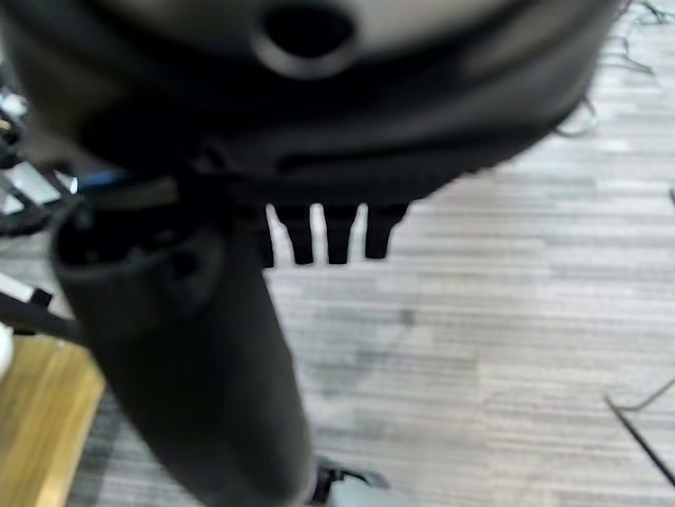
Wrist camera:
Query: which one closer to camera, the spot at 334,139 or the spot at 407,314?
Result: spot at 334,139
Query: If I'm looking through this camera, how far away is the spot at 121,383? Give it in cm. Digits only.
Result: 7.3
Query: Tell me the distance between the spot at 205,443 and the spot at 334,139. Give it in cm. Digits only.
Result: 8.0
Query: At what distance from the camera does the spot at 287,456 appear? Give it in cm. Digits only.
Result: 10.2
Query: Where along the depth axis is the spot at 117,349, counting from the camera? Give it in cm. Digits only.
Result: 6.8
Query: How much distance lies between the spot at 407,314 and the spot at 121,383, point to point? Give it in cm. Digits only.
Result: 56.8
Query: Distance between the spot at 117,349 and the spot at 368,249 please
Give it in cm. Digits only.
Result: 8.9
